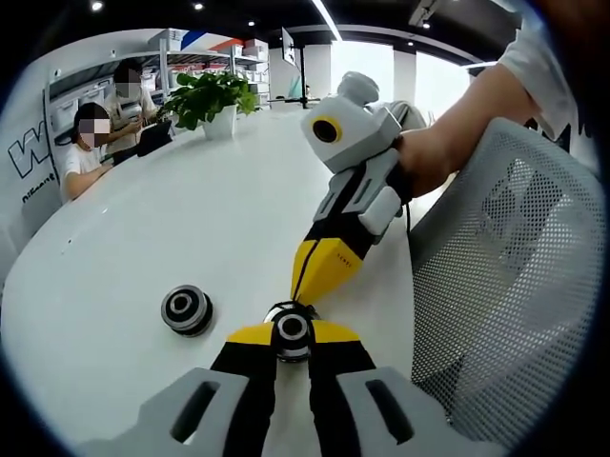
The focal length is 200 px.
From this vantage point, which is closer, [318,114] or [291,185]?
[318,114]

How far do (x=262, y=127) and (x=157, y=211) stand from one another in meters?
0.679

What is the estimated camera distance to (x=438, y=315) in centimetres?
13.9

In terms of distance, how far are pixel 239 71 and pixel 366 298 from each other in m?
3.930

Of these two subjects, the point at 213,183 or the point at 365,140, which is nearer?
the point at 365,140

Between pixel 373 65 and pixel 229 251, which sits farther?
pixel 373 65

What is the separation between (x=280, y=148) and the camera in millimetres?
497

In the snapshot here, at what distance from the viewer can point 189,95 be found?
1.651ft

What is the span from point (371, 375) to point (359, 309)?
0.328 ft

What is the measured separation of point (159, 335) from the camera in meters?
0.124

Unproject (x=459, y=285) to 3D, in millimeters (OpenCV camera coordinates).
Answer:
(145, 49, 137)

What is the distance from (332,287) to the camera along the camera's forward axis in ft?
0.420

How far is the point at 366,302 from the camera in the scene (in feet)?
0.511

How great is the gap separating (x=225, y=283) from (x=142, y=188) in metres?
0.405

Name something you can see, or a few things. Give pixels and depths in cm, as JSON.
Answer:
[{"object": "metal wheel", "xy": [291, 330], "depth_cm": 12.2}]

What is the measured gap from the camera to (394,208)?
0.419 feet

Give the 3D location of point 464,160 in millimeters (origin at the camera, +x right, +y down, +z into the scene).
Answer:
(181, -79, 158)

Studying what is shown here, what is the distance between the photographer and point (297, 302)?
0.134 metres
